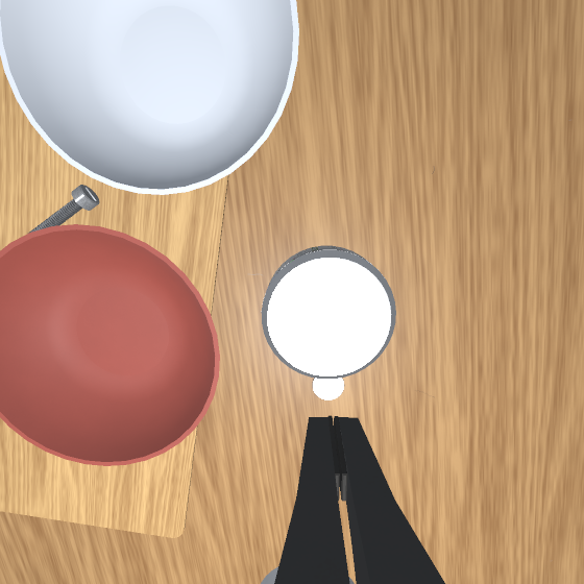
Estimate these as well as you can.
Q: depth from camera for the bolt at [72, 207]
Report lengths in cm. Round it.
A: 24 centimetres
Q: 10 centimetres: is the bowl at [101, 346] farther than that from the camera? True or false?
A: True
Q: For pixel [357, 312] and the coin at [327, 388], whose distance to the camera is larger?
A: The coin at [327, 388]
